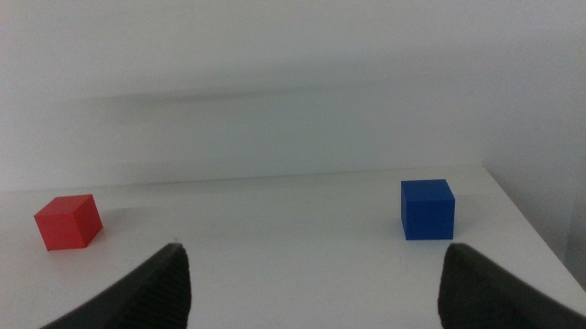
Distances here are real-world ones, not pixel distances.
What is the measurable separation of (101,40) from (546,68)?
63.3 cm

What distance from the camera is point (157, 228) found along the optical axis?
54.7 centimetres

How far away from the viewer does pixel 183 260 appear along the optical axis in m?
0.111

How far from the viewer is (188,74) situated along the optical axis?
0.622 meters

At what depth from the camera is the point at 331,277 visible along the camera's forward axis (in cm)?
42.2

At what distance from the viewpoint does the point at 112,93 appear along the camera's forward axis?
64.7 cm

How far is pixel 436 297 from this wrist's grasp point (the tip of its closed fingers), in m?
0.309

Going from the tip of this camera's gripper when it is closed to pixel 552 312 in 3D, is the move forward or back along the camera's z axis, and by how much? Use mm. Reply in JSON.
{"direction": "back", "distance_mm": 38}

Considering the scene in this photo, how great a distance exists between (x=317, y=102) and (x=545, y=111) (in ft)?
1.063

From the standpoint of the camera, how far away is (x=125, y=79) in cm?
63.6

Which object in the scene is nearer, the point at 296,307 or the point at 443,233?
the point at 296,307

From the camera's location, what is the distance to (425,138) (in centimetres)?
62.5

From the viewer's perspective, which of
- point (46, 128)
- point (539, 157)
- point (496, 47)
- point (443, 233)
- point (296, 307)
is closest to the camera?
point (296, 307)

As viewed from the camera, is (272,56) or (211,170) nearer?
(272,56)

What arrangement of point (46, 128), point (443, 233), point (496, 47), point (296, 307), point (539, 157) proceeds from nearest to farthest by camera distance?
1. point (296, 307)
2. point (443, 233)
3. point (496, 47)
4. point (539, 157)
5. point (46, 128)

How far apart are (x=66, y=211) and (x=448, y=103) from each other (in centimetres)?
52.9

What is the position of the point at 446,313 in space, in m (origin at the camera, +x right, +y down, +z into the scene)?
(0.042, 0.041, 0.115)

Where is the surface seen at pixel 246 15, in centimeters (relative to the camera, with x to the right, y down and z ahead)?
(-6.5, -20.7, 58.2)

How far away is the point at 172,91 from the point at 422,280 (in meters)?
0.447

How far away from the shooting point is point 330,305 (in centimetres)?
38.5

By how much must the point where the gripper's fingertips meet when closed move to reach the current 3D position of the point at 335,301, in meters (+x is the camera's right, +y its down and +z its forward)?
(0.033, 0.098, 0.273)

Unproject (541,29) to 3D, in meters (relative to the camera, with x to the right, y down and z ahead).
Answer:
(0.329, -0.178, 0.551)

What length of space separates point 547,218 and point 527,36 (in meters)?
0.289

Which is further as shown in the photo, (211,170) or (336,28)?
(211,170)

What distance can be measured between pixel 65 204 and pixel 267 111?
30.1cm

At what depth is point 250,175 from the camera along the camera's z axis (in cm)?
67.8

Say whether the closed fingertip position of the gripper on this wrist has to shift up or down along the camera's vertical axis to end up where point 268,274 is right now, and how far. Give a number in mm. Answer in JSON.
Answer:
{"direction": "down", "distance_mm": 85}
